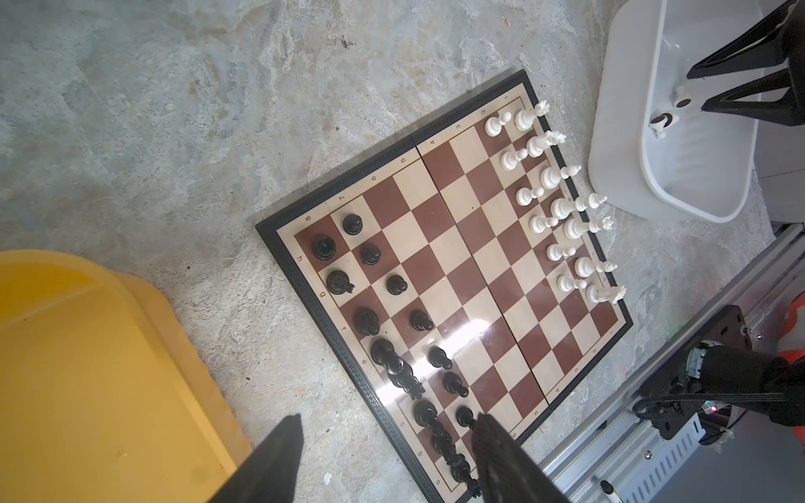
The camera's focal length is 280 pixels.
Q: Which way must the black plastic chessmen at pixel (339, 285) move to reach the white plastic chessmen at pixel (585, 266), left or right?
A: right
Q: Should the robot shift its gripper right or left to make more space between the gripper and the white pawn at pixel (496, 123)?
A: left
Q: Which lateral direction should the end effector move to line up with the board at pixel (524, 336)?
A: right
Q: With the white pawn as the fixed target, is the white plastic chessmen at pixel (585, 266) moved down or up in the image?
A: up
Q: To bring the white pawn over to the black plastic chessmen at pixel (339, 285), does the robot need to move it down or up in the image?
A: down
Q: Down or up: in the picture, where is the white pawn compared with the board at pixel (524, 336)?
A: up
